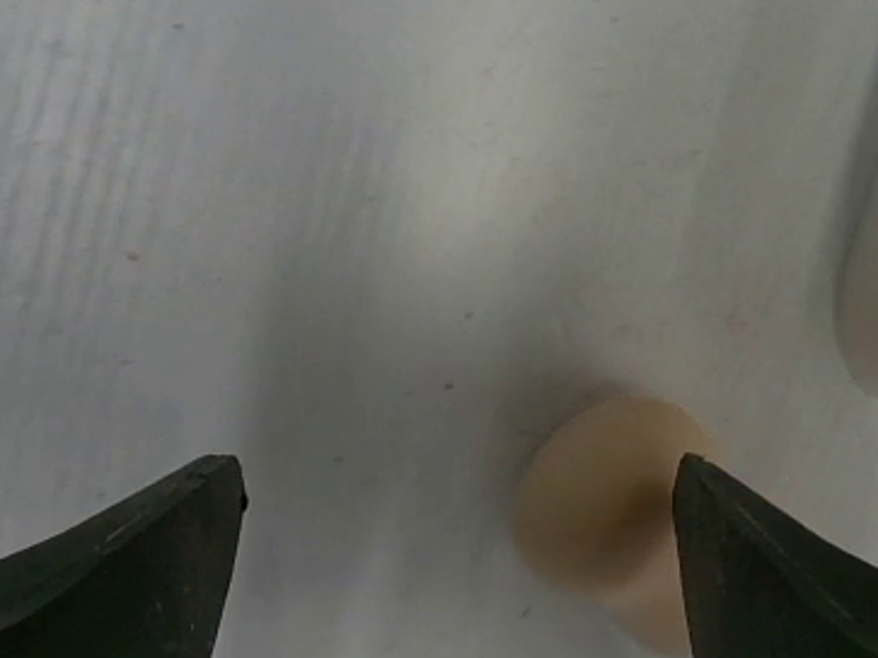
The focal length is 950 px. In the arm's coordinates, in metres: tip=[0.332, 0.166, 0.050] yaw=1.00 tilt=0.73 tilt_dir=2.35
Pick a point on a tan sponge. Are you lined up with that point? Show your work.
Tan sponge: pixel (605, 514)
Spot straight below the gripper: (428, 430)
Gap right in the image ≈ 0.026 m
Gap up in the image ≈ -0.008 m
Image right, in the arm's axes = (cos(yaw), sin(yaw)) = (cos(1.00), sin(1.00)) = (0.540, 0.841)
Image up, in the arm's axes = (-sin(yaw), cos(yaw)) = (-0.841, 0.540)
Move = gap right · image right + gap up · image up = 0.026 · (0.540, 0.841) + (-0.008) · (-0.841, 0.540) = (0.021, 0.018) m
Goal = tip + move = (0.332, 0.166) + (0.021, 0.018) = (0.353, 0.184) m
Distance to move = √(0.021² + 0.018²) = 0.028 m
Lined up (within 0.02 m)? 0.028 ≥ 0.02, so no
